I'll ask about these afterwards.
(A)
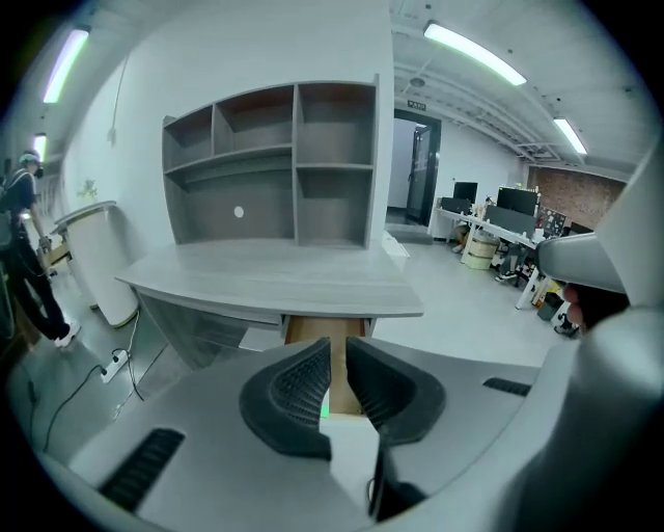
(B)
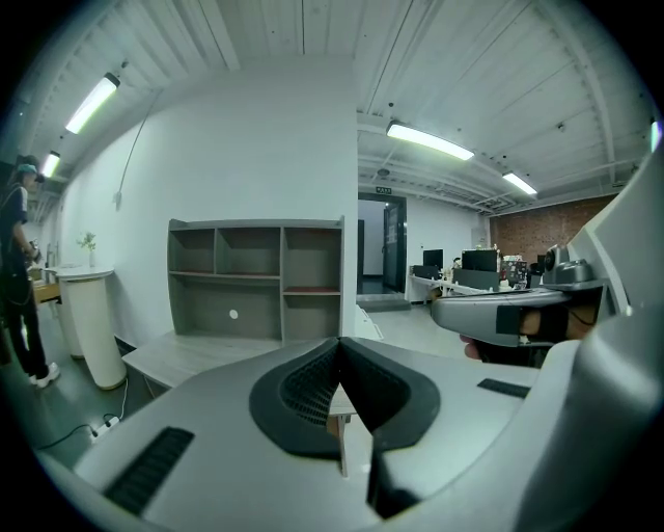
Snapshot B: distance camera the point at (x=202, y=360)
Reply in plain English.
The camera is separated from the point at (x=202, y=360) by 0.471 metres.
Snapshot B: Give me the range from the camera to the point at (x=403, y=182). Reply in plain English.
The z-distance from the camera to the point at (x=403, y=182) is 3.223 metres.
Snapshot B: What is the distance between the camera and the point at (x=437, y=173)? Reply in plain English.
Judging by eye, the point at (x=437, y=173) is 2.410 metres from the camera.
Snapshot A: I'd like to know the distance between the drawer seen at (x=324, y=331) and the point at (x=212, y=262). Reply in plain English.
The vector from the drawer seen at (x=324, y=331) to the point at (x=212, y=262) has a length of 0.410 metres.
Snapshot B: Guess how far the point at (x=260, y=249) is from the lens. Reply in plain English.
The camera is separated from the point at (x=260, y=249) by 0.730 metres.
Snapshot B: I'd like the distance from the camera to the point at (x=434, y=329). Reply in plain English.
The camera depth at the point at (x=434, y=329) is 2.263 metres.
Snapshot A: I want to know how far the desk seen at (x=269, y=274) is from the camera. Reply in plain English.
Looking through the camera, the desk seen at (x=269, y=274) is about 0.381 metres away.
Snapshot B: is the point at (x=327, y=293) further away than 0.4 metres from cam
yes
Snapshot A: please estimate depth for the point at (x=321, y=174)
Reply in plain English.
The depth of the point at (x=321, y=174) is 0.559 metres.
